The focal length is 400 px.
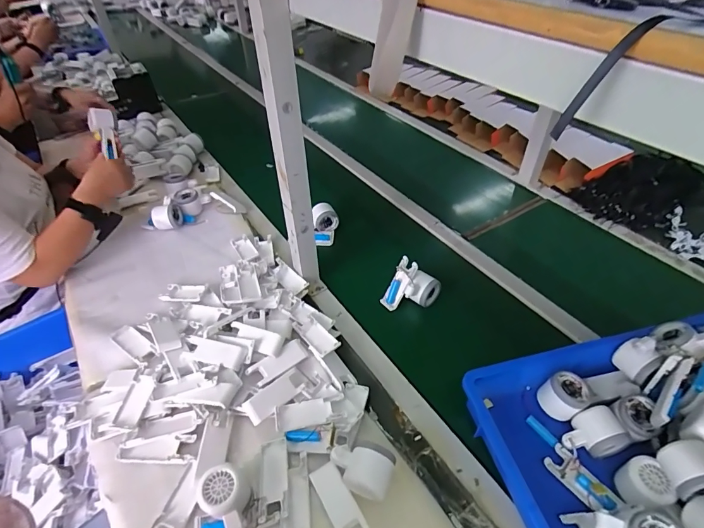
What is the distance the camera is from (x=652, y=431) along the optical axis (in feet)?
1.779

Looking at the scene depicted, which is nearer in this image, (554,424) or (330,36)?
(554,424)

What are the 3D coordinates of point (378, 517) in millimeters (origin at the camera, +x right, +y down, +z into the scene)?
(35, 330, 516)

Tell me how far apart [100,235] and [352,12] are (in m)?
0.736

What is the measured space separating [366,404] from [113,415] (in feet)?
1.262

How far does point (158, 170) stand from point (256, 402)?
79.4 cm

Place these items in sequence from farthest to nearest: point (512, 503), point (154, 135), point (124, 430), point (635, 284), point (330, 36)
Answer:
point (330, 36) > point (154, 135) > point (635, 284) > point (124, 430) > point (512, 503)

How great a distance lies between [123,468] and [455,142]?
117.8 cm

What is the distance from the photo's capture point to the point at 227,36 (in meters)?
2.240

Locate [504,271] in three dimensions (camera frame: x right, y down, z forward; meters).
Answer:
(0.337, 0.017, 0.874)

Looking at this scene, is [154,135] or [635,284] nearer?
[635,284]

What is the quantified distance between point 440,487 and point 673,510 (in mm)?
273

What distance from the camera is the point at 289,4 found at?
51.7 cm

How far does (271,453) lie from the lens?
56.2cm

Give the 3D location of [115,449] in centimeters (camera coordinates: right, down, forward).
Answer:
(-33.6, 26.4, 56.5)

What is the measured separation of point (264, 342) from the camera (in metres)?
0.658

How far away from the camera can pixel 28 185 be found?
0.880 m

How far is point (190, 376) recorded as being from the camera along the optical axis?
62.3 cm

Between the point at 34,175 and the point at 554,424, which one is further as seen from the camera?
the point at 34,175

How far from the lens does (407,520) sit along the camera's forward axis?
0.516m

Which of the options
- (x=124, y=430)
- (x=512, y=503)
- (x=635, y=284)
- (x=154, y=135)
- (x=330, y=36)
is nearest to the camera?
(x=512, y=503)

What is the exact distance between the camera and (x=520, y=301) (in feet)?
2.660

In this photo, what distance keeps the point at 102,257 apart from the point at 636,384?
1041 millimetres
